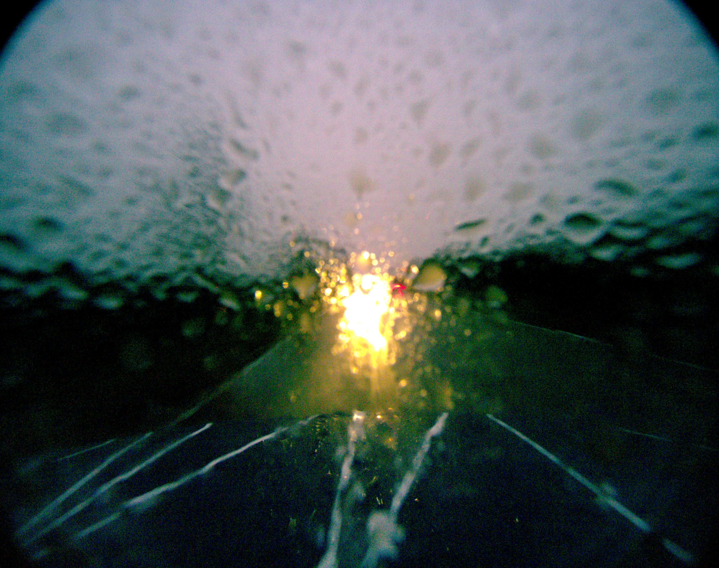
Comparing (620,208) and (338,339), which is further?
(620,208)

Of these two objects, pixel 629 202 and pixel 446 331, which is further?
pixel 629 202

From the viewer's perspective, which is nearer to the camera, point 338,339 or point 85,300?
point 338,339

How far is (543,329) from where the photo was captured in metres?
8.40

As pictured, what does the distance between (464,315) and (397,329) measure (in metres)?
4.83

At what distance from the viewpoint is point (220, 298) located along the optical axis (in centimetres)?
1062

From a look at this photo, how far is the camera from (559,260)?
13724 millimetres

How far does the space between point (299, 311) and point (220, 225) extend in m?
6.20

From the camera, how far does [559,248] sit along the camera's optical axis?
1429 centimetres

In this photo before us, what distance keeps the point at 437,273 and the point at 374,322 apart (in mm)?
27556

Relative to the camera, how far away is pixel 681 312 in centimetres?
755

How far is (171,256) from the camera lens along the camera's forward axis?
8.96m

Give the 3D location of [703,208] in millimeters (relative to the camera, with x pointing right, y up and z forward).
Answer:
(10890, 2474, 8033)

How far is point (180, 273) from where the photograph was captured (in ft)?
28.6

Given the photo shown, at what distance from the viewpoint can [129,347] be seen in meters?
6.55

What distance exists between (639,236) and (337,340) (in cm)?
1506

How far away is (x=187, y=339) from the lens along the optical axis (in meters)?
8.73

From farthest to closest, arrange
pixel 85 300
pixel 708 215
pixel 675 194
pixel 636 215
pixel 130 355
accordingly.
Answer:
pixel 85 300 > pixel 636 215 > pixel 675 194 > pixel 708 215 > pixel 130 355

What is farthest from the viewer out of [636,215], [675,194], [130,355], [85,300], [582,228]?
[85,300]

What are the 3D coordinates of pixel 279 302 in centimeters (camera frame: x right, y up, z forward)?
(-558, -105, 1736)

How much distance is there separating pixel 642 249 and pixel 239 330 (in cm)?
1692

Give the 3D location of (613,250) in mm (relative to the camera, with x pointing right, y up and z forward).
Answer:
(10845, 1544, 10840)

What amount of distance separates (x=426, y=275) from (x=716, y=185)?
107ft
